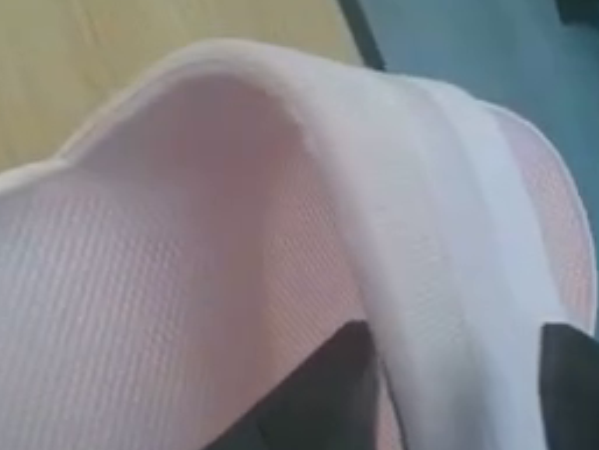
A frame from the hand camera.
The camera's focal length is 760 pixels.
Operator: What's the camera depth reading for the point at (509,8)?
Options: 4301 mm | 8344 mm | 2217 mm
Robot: 2217 mm
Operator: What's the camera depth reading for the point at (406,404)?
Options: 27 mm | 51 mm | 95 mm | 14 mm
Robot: 95 mm
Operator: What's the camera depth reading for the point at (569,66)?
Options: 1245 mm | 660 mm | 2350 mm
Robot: 2350 mm
